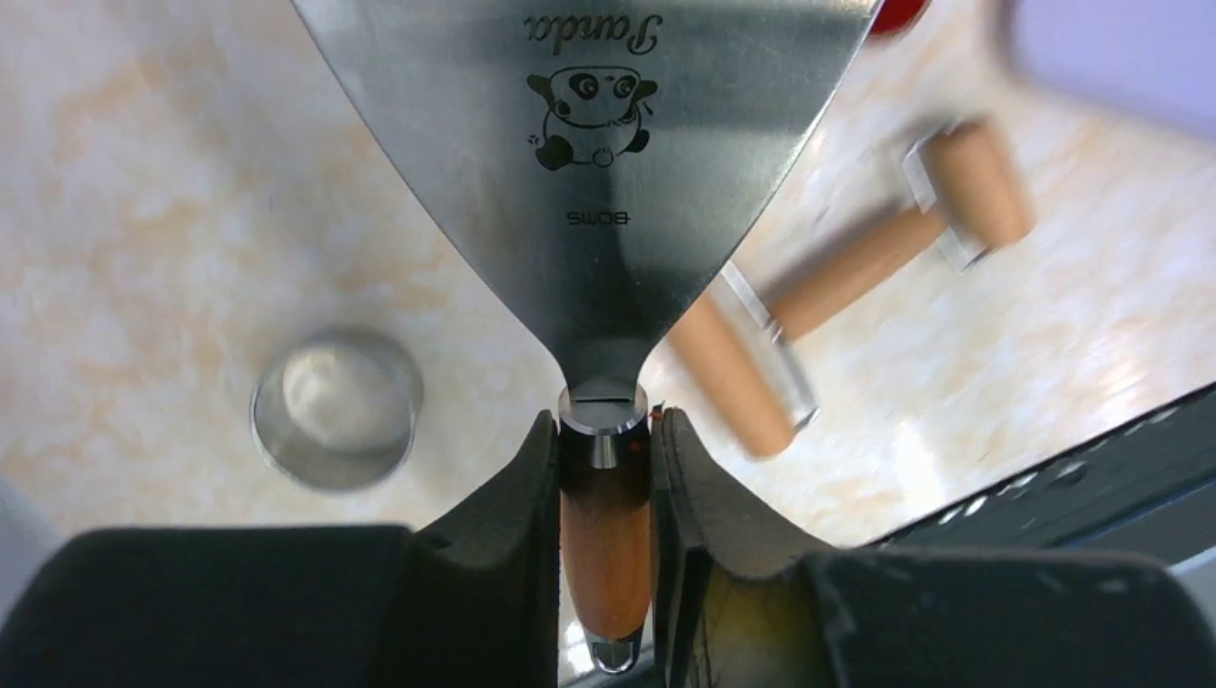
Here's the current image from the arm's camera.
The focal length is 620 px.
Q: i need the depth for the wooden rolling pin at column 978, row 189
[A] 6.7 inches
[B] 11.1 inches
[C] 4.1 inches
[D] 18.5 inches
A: [B] 11.1 inches
